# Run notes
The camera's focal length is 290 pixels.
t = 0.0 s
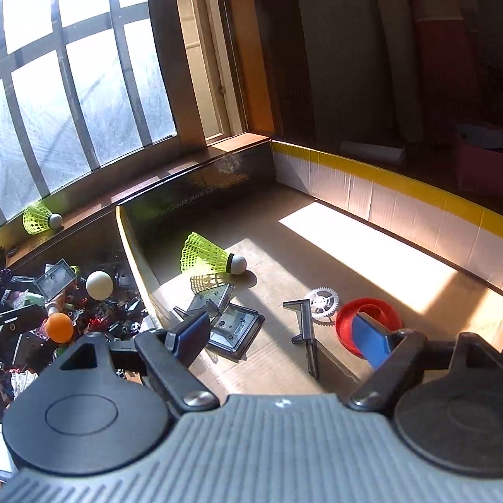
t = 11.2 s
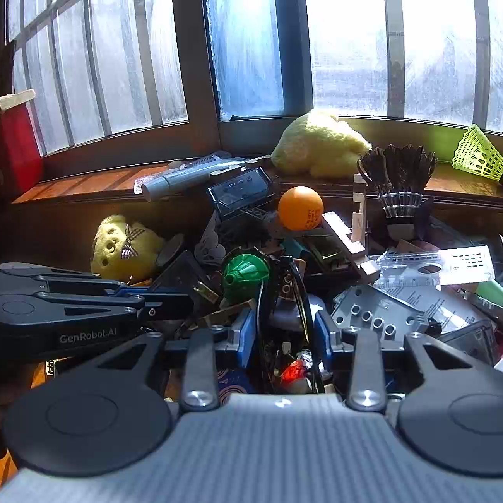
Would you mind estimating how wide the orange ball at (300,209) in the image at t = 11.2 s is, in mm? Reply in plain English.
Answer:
Best guess: 40 mm.
